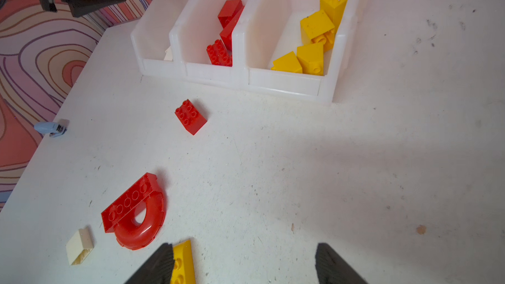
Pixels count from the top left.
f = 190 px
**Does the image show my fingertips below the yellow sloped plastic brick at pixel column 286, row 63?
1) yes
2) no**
1

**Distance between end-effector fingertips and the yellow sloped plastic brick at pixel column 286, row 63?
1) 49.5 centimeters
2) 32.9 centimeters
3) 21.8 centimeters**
3

